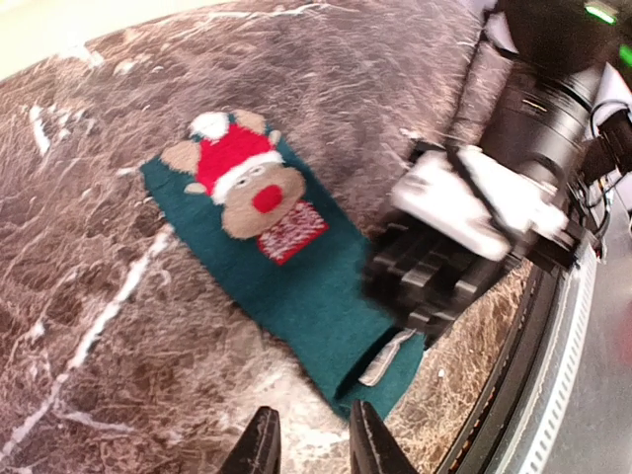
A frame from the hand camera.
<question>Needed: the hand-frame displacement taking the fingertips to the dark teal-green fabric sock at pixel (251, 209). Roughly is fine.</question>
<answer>3 cm left, then 2 cm up, then 11 cm forward</answer>
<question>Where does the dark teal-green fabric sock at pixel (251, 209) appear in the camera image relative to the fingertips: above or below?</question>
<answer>above</answer>
